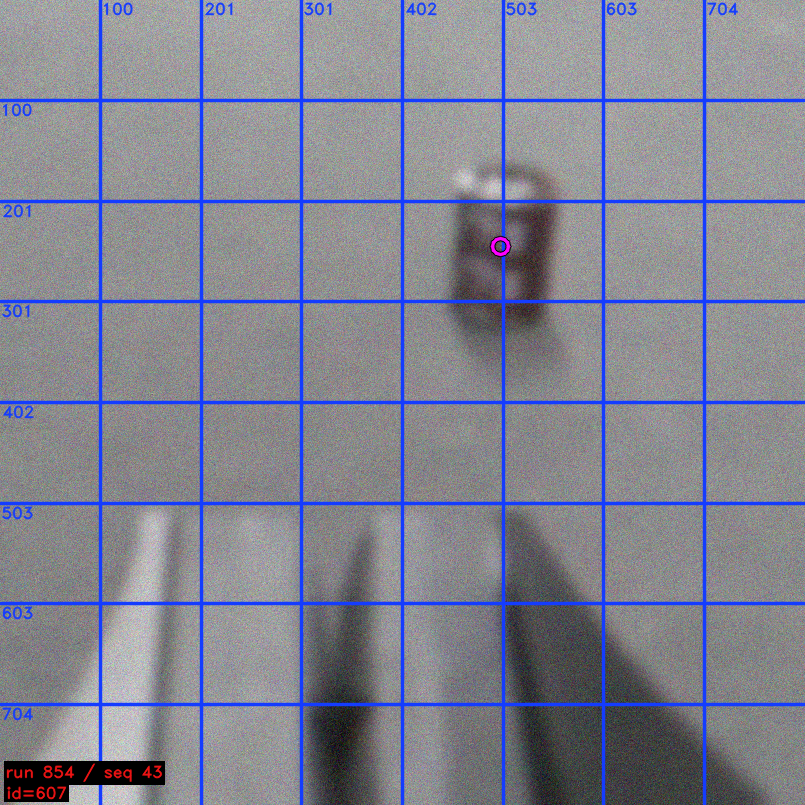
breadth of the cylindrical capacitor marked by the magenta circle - 2.9 centimeters
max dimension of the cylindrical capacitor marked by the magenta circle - 4.9 centimeters
